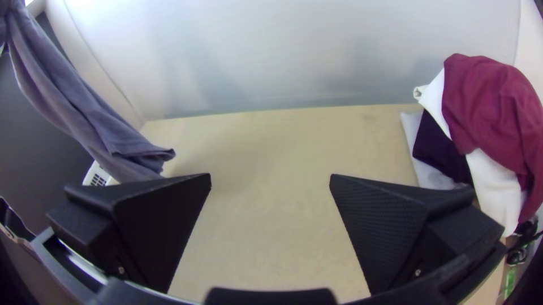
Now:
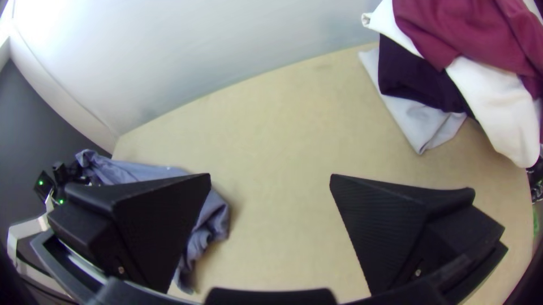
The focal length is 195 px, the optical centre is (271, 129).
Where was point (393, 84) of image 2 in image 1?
[425, 155]
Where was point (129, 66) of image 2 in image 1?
[175, 58]
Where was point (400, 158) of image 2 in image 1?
hidden
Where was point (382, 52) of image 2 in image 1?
[422, 125]
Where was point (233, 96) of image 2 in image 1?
[282, 121]
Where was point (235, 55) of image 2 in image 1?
[286, 78]
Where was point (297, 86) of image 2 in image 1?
[344, 130]
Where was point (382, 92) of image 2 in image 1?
[413, 155]
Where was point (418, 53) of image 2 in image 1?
[450, 137]
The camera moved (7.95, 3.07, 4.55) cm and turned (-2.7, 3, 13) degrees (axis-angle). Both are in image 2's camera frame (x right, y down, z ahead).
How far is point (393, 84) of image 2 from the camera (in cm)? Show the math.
In image 1: (425, 155)
Lens distortion: too large to triangulate
Depth by eye ≈ 20.4 cm
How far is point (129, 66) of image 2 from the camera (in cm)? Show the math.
In image 1: (175, 58)
Lens distortion: too large to triangulate
Depth by eye ≈ 54.3 cm
